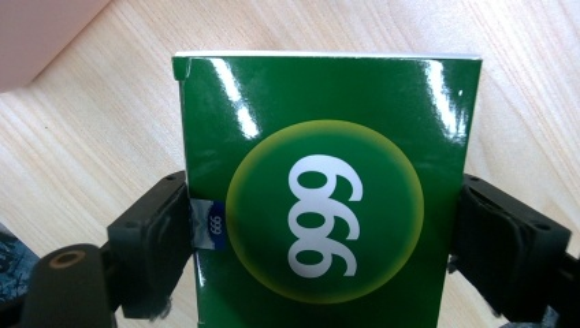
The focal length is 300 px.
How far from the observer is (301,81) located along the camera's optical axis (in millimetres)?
67

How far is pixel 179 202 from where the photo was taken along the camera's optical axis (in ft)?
0.25

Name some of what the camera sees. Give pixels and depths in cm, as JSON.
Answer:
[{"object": "green box", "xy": [328, 198], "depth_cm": 7.5}]

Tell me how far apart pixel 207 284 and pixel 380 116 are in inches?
2.55

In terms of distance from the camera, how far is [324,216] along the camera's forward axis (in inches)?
3.00

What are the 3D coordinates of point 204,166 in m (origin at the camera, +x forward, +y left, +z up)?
(0.074, 0.021, -0.001)

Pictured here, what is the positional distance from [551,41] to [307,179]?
0.490 feet

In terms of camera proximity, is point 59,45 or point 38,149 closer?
point 59,45

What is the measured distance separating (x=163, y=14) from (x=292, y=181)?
0.12 meters

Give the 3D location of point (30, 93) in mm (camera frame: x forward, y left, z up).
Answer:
(152, 133, 36)

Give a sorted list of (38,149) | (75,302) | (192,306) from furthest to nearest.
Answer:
(192,306)
(38,149)
(75,302)

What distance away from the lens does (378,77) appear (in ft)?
0.21

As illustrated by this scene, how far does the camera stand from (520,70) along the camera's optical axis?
0.14 meters

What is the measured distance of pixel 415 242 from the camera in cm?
7.7

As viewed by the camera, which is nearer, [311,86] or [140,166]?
[311,86]

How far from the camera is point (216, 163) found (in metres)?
0.07

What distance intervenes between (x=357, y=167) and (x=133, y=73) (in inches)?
5.10

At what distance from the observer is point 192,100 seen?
0.07 m
